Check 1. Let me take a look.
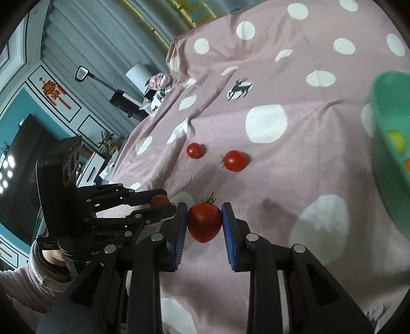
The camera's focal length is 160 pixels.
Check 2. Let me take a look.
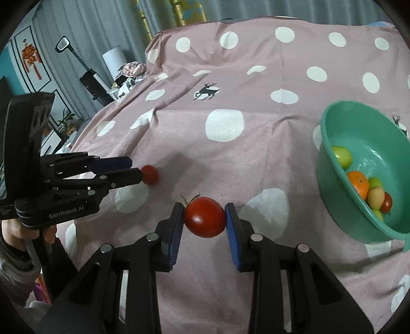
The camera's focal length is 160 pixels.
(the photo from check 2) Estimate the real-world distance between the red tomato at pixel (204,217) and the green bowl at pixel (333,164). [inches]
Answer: About 4.7 in
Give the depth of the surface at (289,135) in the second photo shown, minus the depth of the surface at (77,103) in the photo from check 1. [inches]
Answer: -55.8 in
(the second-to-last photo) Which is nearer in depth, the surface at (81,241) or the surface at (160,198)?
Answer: The surface at (81,241)
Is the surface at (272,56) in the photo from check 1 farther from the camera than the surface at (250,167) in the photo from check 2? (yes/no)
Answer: Yes
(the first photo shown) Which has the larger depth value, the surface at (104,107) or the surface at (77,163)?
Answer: The surface at (104,107)
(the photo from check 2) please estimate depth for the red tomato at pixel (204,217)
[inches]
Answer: About 4.0 in
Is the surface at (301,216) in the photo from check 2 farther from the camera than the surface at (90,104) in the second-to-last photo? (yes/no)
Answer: No
